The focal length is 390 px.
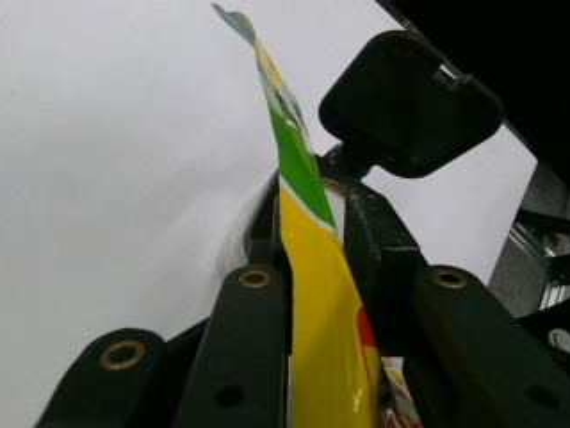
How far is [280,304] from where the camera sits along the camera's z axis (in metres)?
0.070

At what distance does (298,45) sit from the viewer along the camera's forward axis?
349 mm

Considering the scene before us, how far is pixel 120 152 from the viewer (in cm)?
26.1

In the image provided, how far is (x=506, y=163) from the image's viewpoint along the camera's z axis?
1.339 feet

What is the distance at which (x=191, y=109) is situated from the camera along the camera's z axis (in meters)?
0.291

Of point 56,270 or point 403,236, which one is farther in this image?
point 56,270

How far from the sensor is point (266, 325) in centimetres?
6.4

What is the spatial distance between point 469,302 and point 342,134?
0.156 m

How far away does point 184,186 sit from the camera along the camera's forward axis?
0.270 metres

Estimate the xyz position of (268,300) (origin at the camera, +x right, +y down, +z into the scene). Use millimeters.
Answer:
(-3, 16, 70)

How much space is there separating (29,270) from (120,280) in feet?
0.162

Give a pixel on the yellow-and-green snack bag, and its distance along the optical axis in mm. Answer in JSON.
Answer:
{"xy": [312, 268], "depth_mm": 86}

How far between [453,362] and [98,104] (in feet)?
0.903

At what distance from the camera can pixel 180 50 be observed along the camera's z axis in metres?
0.301

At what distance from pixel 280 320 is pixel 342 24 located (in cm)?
38.0

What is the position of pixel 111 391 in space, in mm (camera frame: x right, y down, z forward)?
(-25, 25, 54)

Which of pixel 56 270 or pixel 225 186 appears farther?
pixel 225 186

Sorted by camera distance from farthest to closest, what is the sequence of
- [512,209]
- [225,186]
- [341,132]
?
[512,209], [225,186], [341,132]
